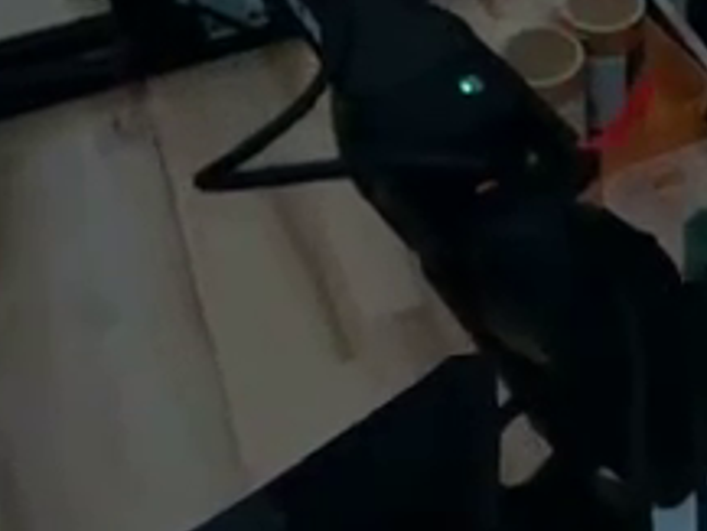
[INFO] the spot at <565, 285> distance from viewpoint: 0.377 m
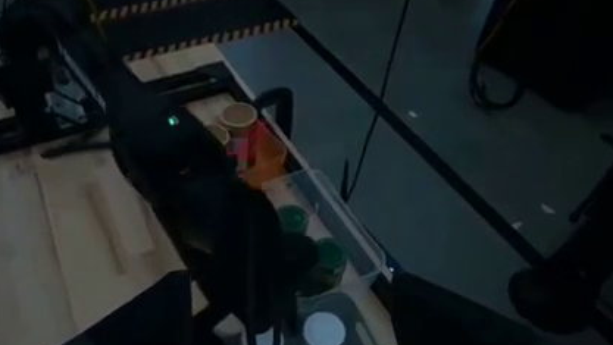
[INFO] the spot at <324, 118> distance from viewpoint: 2.250 m
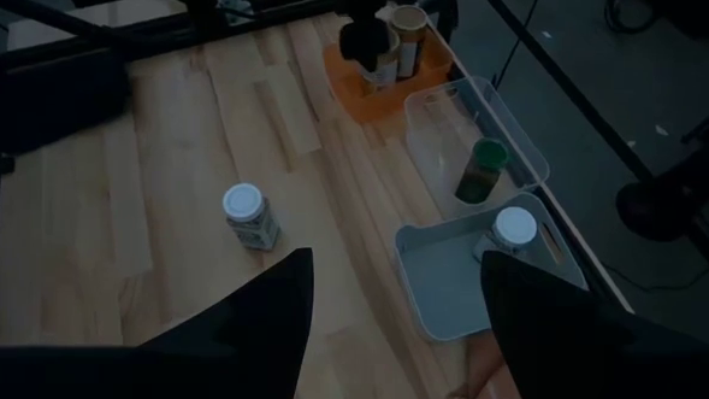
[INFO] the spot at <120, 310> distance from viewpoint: 0.504 m
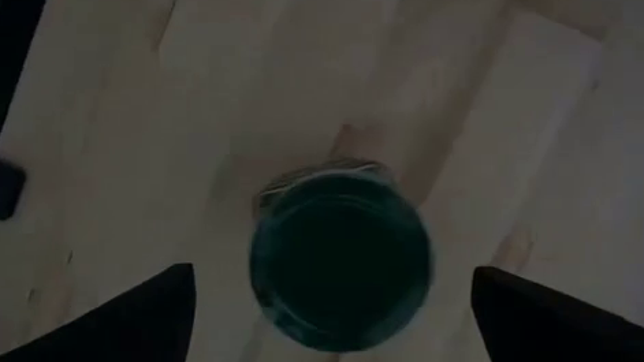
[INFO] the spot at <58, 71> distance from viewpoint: 0.205 m
